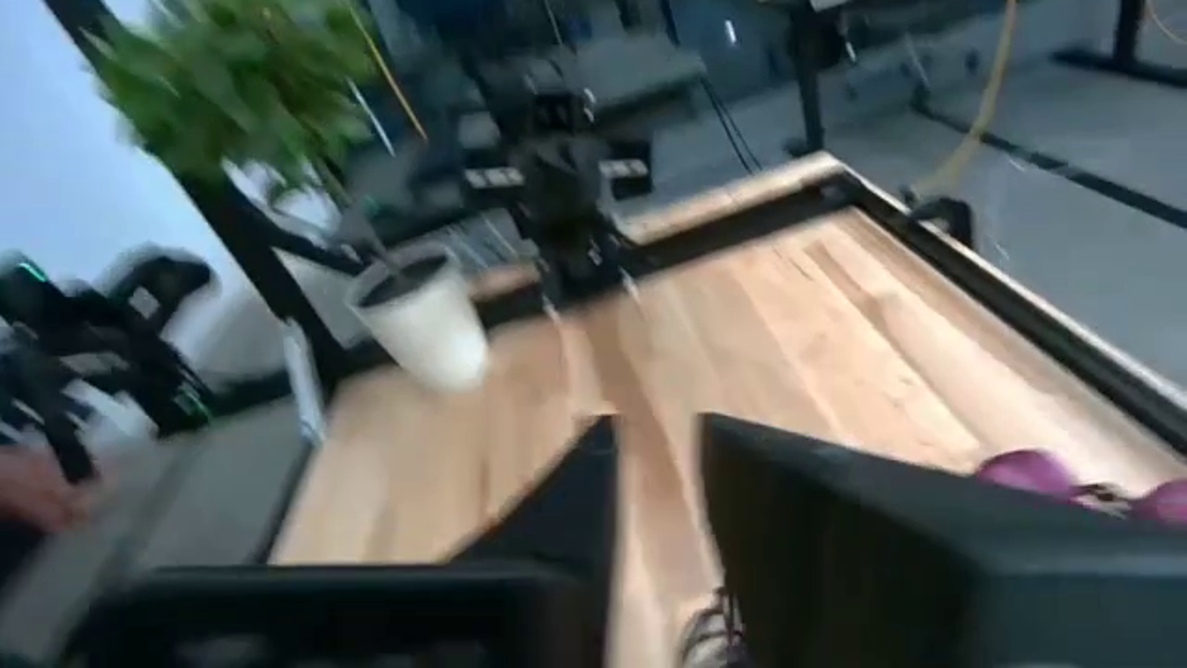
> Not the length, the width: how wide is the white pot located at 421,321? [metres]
0.11
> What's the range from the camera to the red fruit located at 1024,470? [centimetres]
26
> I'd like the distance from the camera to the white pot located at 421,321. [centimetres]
65
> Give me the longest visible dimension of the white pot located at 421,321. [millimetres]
175
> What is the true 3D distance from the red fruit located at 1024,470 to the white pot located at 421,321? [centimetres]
55
